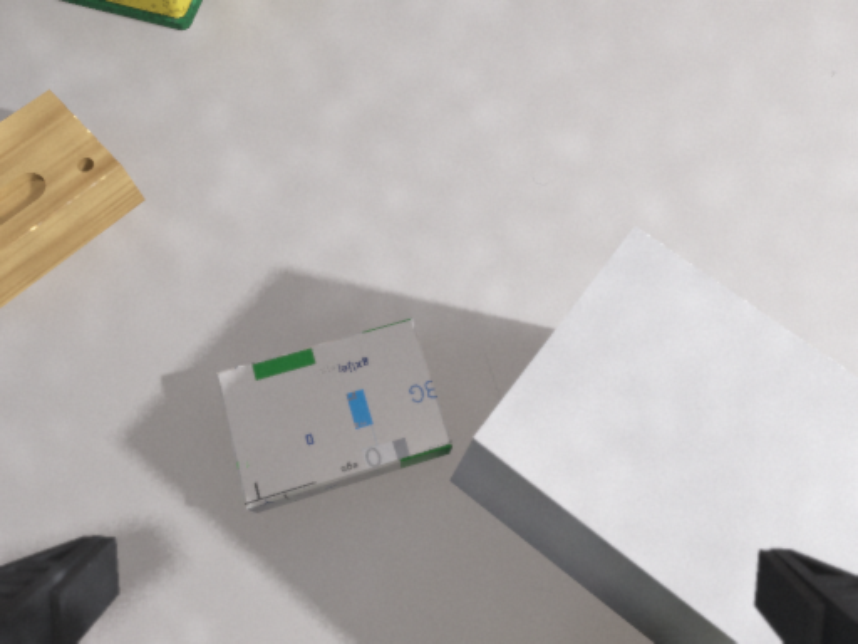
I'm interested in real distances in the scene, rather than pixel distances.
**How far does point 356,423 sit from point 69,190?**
11.8 cm.

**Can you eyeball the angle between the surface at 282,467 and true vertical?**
90°.

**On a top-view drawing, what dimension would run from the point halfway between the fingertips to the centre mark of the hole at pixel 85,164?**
16.4 cm.

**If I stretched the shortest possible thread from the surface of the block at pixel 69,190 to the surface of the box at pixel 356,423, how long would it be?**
7.2 cm.

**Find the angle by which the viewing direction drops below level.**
71°.

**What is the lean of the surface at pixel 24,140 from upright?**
90°.

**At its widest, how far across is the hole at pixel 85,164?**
0.5 cm.

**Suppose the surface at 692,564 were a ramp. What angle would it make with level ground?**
0°.

